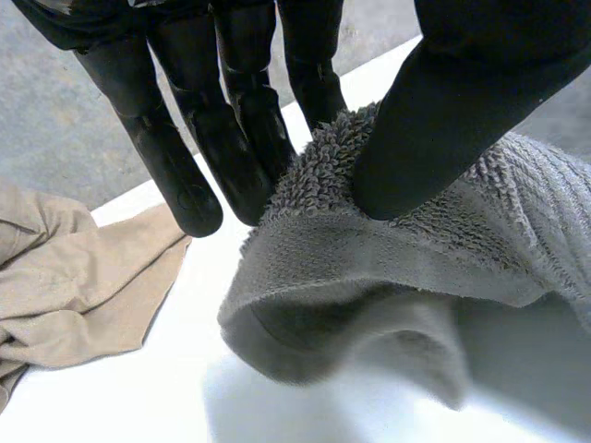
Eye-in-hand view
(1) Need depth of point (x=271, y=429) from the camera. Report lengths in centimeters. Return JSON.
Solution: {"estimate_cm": 19.4}
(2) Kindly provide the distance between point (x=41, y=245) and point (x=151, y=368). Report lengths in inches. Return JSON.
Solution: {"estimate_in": 9.7}
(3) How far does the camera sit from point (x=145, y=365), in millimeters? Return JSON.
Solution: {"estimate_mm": 263}
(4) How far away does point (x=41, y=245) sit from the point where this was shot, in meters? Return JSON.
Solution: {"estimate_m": 0.403}
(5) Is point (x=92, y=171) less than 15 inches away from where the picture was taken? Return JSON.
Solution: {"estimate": false}
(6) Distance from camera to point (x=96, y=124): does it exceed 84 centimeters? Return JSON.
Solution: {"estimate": false}
